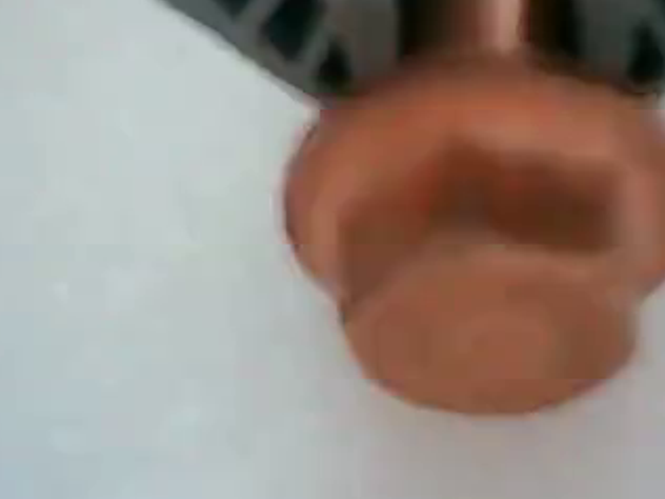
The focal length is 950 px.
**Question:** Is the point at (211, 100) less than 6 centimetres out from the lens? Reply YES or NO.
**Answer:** NO.

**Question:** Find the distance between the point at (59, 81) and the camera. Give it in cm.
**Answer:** 10.0

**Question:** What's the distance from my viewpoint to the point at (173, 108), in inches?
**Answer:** 4.0

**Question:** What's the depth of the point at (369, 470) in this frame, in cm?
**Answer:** 13.3

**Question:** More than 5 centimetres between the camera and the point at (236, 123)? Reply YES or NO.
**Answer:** YES.

